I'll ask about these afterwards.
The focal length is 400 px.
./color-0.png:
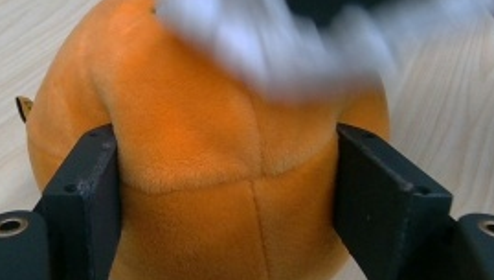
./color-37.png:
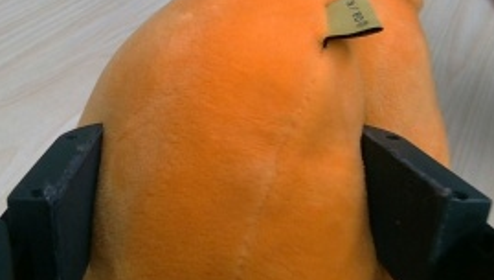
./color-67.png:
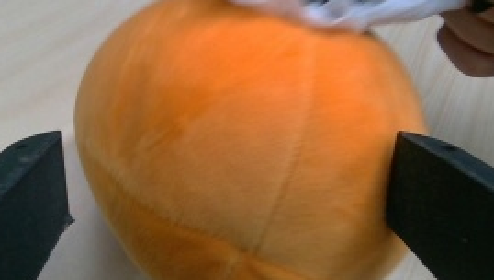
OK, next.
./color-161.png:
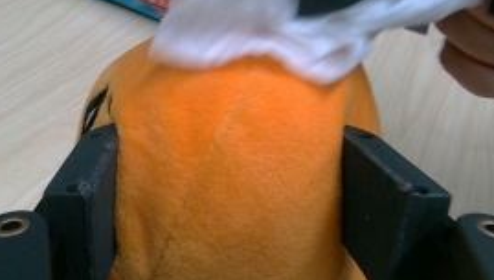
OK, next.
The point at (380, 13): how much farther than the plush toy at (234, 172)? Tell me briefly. That's about 0.020 meters.
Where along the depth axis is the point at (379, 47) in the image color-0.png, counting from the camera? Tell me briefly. It's about 0.080 meters away.
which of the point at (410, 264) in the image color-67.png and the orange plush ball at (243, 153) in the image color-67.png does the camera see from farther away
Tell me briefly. The point at (410, 264) in the image color-67.png lies farther out.
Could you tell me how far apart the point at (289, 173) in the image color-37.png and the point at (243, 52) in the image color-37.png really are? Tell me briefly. Best guess: 0.026 meters.
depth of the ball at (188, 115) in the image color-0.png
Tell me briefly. 0.081 meters or so.
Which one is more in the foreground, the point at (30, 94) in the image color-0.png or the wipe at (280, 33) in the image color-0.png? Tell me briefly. That would be the wipe at (280, 33) in the image color-0.png.
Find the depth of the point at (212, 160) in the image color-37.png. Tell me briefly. 0.078 meters from the camera.
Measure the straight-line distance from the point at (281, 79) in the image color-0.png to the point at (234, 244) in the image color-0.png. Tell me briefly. About 0.037 meters.
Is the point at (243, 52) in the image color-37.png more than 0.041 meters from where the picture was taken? yes
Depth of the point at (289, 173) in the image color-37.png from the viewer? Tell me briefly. Somewhere near 0.080 meters.
